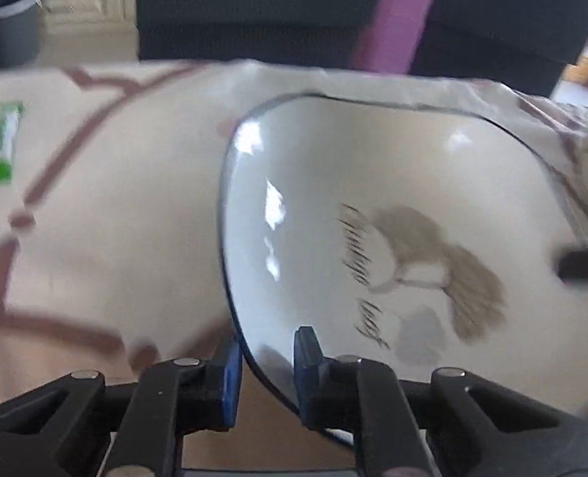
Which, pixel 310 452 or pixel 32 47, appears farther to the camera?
pixel 32 47

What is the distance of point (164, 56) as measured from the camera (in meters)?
0.671

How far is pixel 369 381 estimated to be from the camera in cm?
9.4

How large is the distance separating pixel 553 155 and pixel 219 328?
0.975 ft

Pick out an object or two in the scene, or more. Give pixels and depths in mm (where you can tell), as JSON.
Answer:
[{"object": "white squarish plate", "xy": [395, 183]}, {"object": "patterned tablecloth", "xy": [120, 227], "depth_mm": 219}]

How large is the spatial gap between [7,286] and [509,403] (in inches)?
7.97

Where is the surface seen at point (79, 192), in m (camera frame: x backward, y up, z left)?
(-0.226, 0.024, 0.112)

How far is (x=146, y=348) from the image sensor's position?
0.185 m

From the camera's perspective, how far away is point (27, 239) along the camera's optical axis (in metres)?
0.203

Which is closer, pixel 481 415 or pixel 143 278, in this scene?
pixel 481 415

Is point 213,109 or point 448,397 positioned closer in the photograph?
point 448,397

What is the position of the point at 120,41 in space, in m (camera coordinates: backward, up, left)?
(-1.589, 0.755, 0.653)

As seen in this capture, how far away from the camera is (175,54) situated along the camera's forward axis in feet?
2.204

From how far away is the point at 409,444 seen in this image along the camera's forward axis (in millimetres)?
69

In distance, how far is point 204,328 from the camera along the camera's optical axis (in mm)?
197

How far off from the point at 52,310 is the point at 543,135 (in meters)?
0.374

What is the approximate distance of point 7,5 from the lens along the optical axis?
133.8 centimetres

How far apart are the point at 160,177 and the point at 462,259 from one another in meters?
0.162
